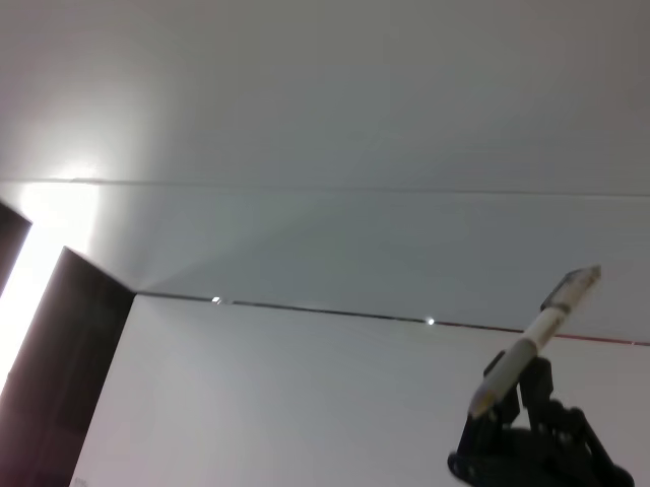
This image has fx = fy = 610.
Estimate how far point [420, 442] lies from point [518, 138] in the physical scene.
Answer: About 0.541 meters.
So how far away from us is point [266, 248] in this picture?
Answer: About 0.846 meters.
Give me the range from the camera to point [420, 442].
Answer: About 0.901 meters.
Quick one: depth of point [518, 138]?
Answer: About 0.513 meters.
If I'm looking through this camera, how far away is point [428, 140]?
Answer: About 0.542 meters.
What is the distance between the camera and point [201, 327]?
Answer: About 1.115 meters.
